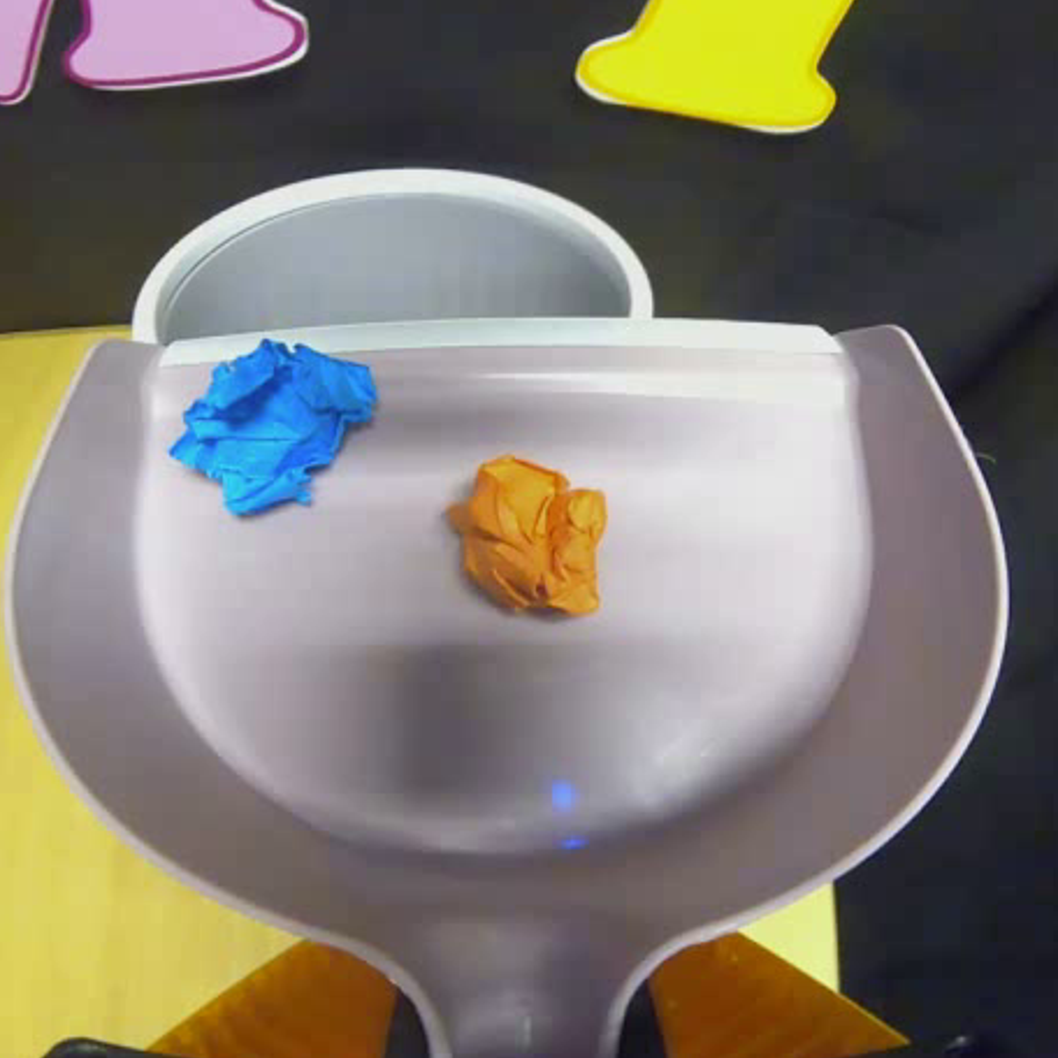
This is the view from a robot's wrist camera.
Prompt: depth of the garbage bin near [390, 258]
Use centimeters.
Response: 38.0 cm

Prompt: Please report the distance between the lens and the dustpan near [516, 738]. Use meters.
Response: 0.159 m

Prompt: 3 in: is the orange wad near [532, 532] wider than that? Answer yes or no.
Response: no

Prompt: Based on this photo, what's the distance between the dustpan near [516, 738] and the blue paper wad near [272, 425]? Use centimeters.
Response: 10.2 cm

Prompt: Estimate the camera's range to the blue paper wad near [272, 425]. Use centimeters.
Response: 17.0 cm

